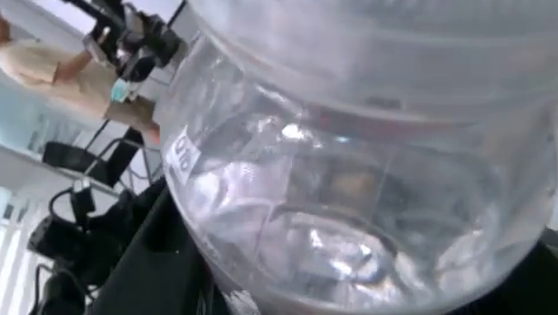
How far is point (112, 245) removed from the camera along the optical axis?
0.580m

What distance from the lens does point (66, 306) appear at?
54.4 centimetres

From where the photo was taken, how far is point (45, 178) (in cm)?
206.9

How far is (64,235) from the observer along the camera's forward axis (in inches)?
21.27

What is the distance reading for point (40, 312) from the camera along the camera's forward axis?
539mm

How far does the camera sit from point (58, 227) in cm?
53.3
